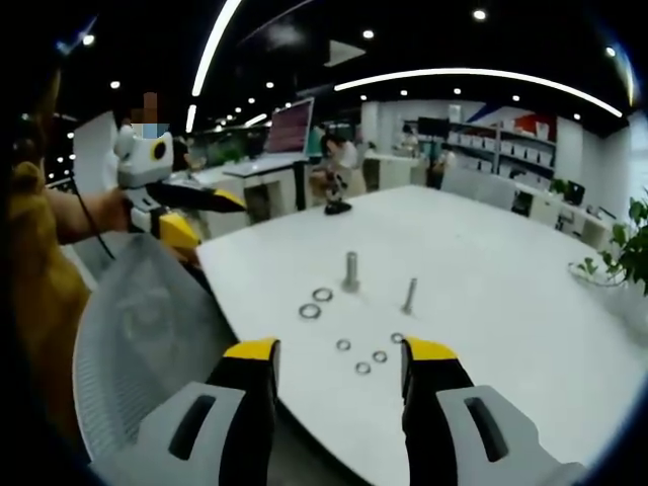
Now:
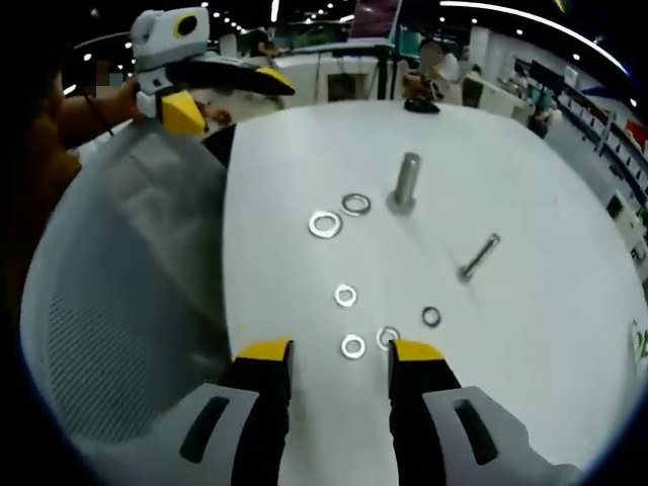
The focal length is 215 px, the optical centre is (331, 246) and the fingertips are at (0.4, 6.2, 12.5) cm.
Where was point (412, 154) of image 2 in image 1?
[351, 252]
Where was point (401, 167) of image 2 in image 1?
[347, 264]
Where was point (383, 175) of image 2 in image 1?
[331, 270]
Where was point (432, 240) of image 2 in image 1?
[379, 299]
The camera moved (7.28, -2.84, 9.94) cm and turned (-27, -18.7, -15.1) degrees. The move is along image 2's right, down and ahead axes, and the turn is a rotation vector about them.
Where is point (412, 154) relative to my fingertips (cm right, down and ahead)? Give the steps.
Same point in image 1: (351, 252)
Lens distortion: too large to triangulate
Estimated depth ≈ 18.1 cm
Right of the camera ≈ 7.7 cm
Down from the camera ≈ -8.8 cm
From the fingertips = (right, down, depth) − fingertips = (7.7, -8.8, 18.1) − (0.4, 6.2, 12.5) = (7.3, -15.0, 5.6) cm
Between the fingers? no
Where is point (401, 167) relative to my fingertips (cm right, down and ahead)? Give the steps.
Same point in image 1: (347, 264)
Lens distortion: too large to triangulate
Estimated depth ≈ 19.1 cm
Right of the camera ≈ 6.8 cm
Down from the camera ≈ -7.7 cm
From the fingertips = (right, down, depth) − fingertips = (6.8, -7.7, 19.1) − (0.4, 6.2, 12.5) = (6.4, -13.9, 6.6) cm
Between the fingers? no
